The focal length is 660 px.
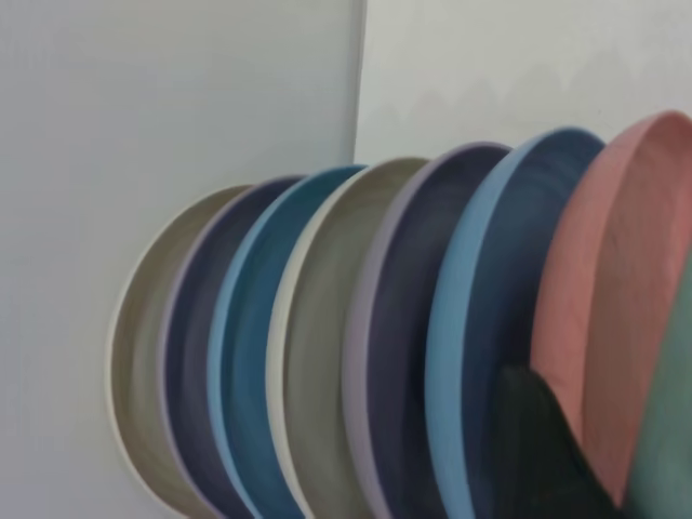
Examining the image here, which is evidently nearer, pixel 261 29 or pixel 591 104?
pixel 591 104

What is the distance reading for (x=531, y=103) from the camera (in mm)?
438

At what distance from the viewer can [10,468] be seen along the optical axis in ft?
1.20

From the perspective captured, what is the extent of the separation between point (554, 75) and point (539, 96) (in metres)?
0.02

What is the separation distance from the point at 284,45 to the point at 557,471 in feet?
1.54

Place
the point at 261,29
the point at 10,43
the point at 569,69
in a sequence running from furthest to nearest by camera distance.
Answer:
the point at 261,29, the point at 569,69, the point at 10,43

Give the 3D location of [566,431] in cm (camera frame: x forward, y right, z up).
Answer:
(10.2, 3.2, -2.5)

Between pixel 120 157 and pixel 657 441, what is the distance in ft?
1.19

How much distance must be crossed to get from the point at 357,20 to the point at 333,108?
0.235ft

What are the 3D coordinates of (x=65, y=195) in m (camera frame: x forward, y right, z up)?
(0.382, -0.164, 0.041)

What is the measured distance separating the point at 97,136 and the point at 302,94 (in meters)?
0.18

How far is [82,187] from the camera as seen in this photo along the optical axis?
1.277ft

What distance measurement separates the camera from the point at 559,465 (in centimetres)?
9.3

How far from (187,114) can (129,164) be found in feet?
0.20

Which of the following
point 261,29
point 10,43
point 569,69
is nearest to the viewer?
point 10,43

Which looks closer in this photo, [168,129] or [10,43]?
[10,43]

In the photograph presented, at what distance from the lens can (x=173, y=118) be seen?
0.44 m

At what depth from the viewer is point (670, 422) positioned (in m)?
0.12

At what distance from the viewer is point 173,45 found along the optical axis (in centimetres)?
43.7

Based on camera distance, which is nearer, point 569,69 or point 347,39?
point 569,69

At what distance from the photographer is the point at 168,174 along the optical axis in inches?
17.13

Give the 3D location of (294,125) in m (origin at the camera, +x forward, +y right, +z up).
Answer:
(0.524, -0.046, 0.112)

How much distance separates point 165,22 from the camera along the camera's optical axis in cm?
43.2
